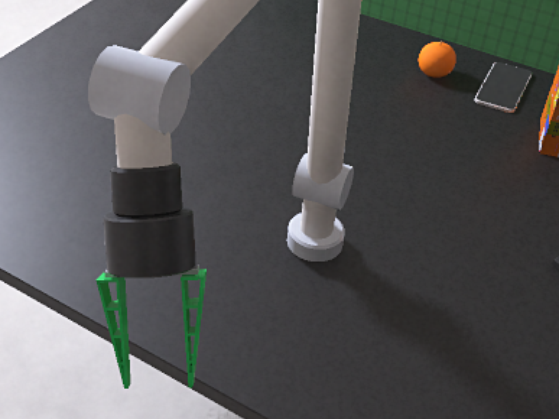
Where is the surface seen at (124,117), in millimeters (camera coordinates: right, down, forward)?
(-140, -83, 763)

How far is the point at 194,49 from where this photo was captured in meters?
0.785

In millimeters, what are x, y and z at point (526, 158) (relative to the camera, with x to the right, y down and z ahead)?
(435, -91, 1578)

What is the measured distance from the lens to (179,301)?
126.1 cm

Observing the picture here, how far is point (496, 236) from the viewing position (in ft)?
4.654

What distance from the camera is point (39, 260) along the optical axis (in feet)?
4.262

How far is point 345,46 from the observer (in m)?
1.073

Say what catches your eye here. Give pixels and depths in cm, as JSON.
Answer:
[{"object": "phone", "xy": [503, 87], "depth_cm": 173.1}]

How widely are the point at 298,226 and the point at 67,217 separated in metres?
0.377

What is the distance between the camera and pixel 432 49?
1.718m

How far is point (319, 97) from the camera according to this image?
1138 mm

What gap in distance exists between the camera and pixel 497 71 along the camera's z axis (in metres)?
1.773
